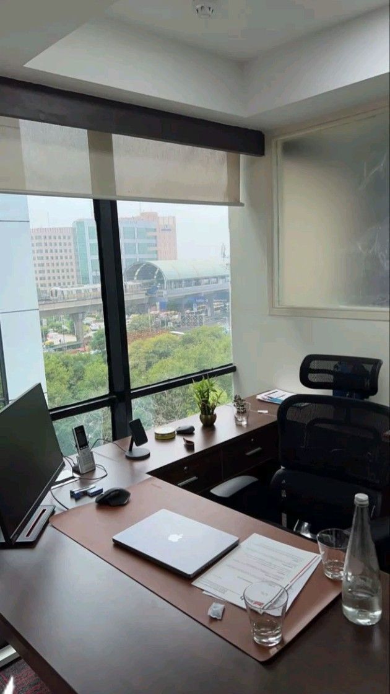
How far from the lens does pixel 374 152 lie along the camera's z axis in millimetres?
458

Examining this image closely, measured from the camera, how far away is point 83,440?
1.85 metres

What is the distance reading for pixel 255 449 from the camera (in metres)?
2.15

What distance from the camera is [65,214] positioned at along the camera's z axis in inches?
90.2

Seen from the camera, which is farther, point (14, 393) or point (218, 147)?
point (14, 393)

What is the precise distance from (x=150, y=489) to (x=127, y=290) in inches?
27.6

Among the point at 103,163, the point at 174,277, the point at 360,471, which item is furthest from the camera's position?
the point at 103,163

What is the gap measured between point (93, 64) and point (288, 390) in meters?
1.47

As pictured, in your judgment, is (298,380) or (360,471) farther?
(360,471)

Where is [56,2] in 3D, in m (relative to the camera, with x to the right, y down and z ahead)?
(-0.36, -0.88, 1.21)

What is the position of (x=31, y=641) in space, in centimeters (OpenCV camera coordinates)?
(-34, 61, 98)

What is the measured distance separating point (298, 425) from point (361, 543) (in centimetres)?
64

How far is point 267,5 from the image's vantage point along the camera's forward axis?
509mm

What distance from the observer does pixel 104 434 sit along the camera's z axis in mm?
2447

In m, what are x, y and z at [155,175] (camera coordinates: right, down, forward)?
(-0.19, -0.80, 2.21)

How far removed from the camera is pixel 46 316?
2.29 m

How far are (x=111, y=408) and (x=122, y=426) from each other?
0.14 metres

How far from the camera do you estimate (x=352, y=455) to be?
49.1 inches

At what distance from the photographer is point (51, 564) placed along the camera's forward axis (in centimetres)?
124

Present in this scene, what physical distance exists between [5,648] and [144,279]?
1.74 metres

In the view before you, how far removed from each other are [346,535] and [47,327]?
166 centimetres

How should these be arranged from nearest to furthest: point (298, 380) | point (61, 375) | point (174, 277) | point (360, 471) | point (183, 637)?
point (298, 380) → point (174, 277) → point (183, 637) → point (360, 471) → point (61, 375)

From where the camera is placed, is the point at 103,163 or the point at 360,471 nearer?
the point at 360,471
